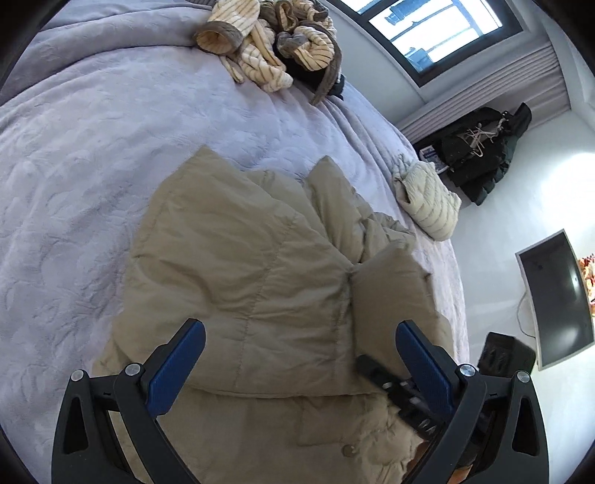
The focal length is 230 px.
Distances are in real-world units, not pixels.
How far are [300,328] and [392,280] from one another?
0.094 meters

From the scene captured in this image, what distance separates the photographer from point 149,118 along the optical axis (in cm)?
21.5

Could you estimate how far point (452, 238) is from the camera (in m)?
1.492

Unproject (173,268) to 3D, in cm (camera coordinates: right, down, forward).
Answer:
(-8.2, 0.9, 13.8)

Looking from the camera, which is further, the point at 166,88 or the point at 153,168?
the point at 166,88

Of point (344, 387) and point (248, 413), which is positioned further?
point (344, 387)

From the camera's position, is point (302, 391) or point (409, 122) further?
point (409, 122)

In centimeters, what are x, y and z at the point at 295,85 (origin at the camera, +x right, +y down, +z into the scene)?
(-0.7, -45.0, 49.4)

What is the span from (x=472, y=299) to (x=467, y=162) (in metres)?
0.952

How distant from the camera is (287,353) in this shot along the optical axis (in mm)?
177

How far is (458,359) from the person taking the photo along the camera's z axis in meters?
0.502

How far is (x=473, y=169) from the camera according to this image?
119.3cm

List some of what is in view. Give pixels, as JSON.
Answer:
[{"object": "monitor", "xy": [554, 301]}]

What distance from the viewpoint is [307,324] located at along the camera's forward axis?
196 millimetres

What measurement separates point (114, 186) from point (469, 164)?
182.2cm

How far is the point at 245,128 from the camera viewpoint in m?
0.315

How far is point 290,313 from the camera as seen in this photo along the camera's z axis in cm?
19.1

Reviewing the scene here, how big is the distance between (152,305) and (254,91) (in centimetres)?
43.5
